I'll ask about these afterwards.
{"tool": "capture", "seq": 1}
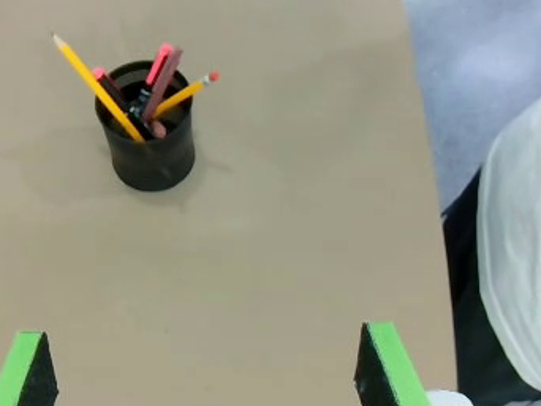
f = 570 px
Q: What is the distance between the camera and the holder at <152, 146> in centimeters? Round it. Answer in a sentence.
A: It's roughly 46cm from the lens.
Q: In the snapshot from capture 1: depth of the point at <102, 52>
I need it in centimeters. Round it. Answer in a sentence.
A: It's about 60cm away.
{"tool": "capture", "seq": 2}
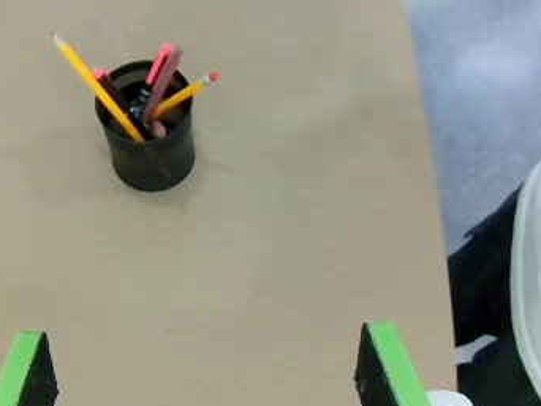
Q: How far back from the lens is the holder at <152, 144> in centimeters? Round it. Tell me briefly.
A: 46cm, roughly.
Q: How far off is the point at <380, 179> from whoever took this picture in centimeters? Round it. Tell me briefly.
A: Estimated at 57cm.
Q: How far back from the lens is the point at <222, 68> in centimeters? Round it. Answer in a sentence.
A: The point at <222, 68> sits about 60cm away.
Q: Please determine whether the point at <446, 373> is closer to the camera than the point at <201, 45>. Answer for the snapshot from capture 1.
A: yes
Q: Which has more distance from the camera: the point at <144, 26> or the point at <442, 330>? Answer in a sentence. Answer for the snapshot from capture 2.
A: The point at <144, 26> sits farther back.
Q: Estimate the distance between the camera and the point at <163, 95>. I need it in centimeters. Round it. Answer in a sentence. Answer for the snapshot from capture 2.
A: The camera is 49cm from the point at <163, 95>.
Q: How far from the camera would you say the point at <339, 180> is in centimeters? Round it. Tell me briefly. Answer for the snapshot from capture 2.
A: Somewhere near 56cm.
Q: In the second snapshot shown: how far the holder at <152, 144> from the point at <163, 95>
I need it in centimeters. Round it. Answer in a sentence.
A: I'd say 5cm.
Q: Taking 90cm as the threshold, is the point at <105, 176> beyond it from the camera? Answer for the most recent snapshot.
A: no
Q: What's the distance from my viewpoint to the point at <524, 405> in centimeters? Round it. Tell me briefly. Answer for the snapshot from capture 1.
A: About 138cm from the camera.
